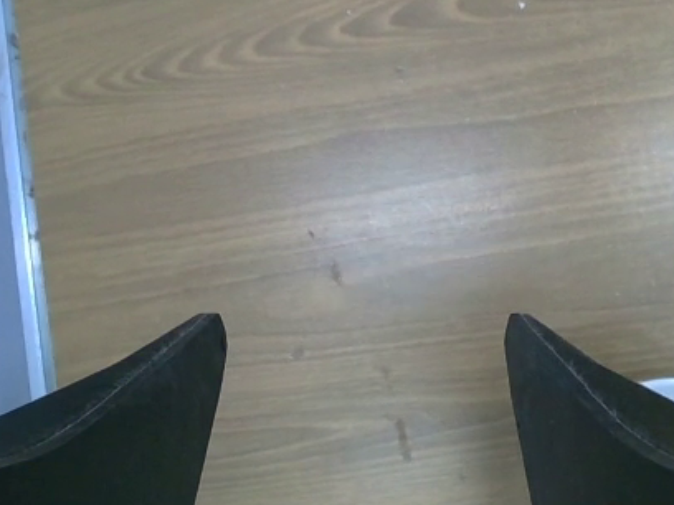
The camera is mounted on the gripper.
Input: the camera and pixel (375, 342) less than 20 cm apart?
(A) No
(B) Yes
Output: (A)
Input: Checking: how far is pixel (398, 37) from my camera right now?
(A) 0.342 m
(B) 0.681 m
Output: (A)
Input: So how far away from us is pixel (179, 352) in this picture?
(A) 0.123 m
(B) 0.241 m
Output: (A)
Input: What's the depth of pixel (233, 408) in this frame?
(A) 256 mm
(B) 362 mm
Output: (B)
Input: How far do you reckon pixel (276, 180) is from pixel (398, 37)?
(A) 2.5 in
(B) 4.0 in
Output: (B)
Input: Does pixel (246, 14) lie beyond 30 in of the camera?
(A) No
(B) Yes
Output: (A)
